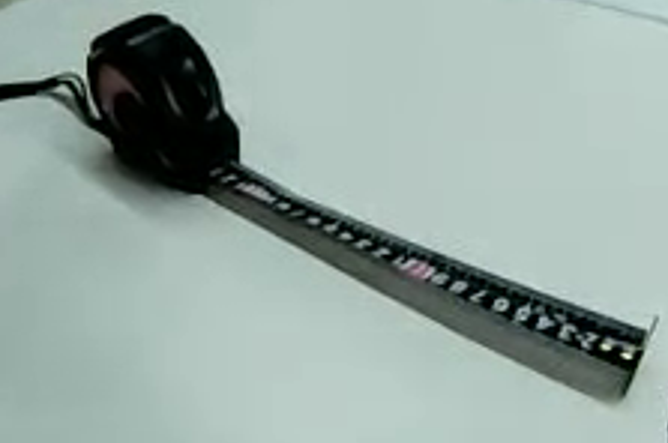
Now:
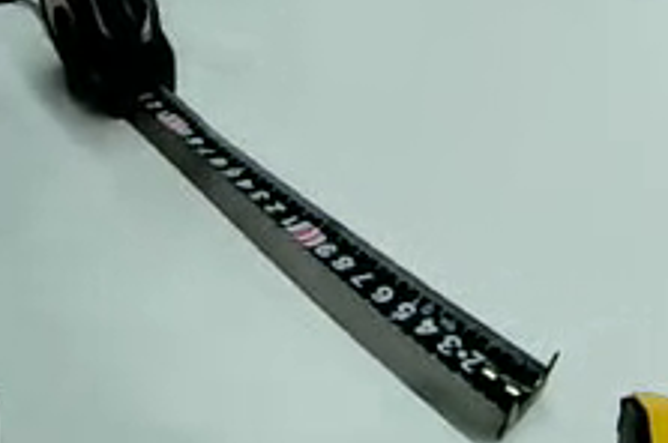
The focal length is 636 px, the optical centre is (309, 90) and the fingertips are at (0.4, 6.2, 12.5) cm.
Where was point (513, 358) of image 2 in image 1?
[618, 330]
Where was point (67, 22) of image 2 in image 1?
[133, 106]
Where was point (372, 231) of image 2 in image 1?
[466, 257]
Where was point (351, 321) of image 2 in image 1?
[478, 332]
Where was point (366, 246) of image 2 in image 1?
[473, 269]
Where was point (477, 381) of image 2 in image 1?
[599, 354]
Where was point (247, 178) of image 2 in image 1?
[344, 231]
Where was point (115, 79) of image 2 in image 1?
[182, 157]
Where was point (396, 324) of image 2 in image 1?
[522, 325]
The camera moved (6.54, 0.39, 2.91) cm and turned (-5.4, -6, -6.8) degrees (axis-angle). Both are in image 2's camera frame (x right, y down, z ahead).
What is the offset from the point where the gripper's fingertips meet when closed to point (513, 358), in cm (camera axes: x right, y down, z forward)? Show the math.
Match in image 1: (618, 330)
Lens distortion: too large to triangulate
Depth by eye ≈ 17.4 cm
Right of the camera ≈ 6.2 cm
Down from the camera ≈ 8.1 cm
Offset = (right, down, depth) - fingertips = (6.2, 8.1, 17.4) - (0.4, 6.2, 12.5) = (5.8, 1.9, 4.9) cm
Between the fingers? no
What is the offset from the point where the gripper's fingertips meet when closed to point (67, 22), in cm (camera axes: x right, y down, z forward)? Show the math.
Match in image 1: (133, 106)
Lens distortion: significant, but it mostly cancels in the depth
Without the rotation = (133, 106) rotated by (5.4, 6, 6.8) degrees = (205, 30)
Shift in x = 205 - 67 = 138 px
Pixels from centre = 205 - 309 = -104 px
Depth = (focal length × move right - pixels from centre × move ahead) / shift = (636 × 6.54 - (-104) × 2.91) / 138 = (4159.44 - (-302.64)) / 138 = 4462.08 / 138 = 32.3 cm
Right of the camera ≈ -13.0 cm
Down from the camera ≈ -3.7 cm
Offset = (right, down, depth) - fingertips = (-13.0, -3.7, 32.3) - (0.4, 6.2, 12.5) = (-13.4, -9.9, 19.8) cm
Between the fingers? no
